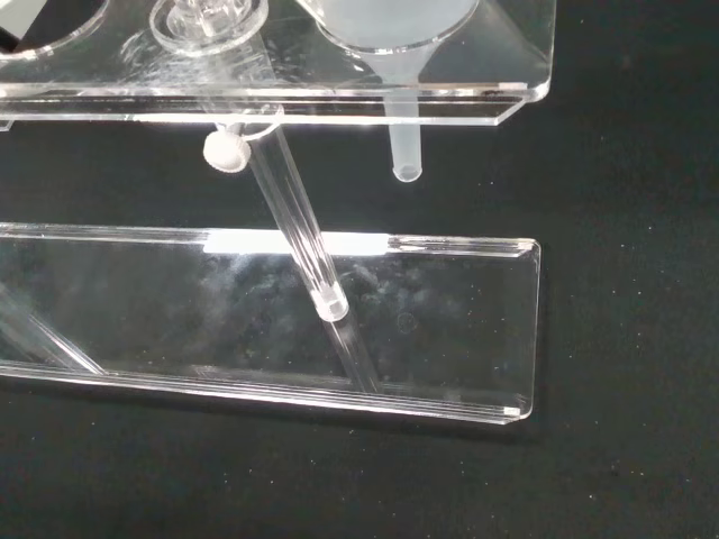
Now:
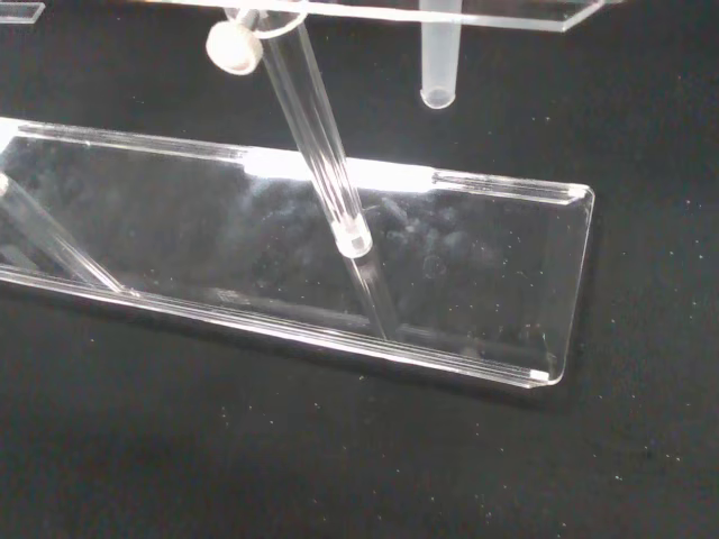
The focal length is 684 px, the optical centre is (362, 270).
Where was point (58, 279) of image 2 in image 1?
[56, 368]
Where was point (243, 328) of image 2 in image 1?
[236, 396]
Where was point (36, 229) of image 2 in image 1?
[29, 324]
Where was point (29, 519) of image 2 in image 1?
out of view
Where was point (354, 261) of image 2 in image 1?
[333, 324]
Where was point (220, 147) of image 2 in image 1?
[200, 232]
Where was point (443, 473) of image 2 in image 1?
[435, 511]
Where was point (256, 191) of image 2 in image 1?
[237, 269]
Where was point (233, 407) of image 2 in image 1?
[233, 471]
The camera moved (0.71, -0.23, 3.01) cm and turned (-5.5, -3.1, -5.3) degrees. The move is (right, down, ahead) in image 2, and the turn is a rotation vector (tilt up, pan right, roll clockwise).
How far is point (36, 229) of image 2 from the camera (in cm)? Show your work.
Match in image 1: (29, 324)
Lens distortion: small
Without the rotation = (29, 324) rotated by (5.5, 3.1, 5.3) degrees = (73, 229)
Disparity in x = 73 − 36 = 37 px
Pixels from centre = 73 − 362 = -289 px
Depth = (focal length × move right − pixels from centre × move ahead) / disparity = (684 × 0.71 − (-289) × 3.01) / 37 = (485.64 − (-869.89)) / 37 = 1355.53 / 37 = 36.6 cm
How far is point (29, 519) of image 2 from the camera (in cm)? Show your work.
Match in image 1: out of view, so can't triangulate
Depth ≈ 28.2 cm
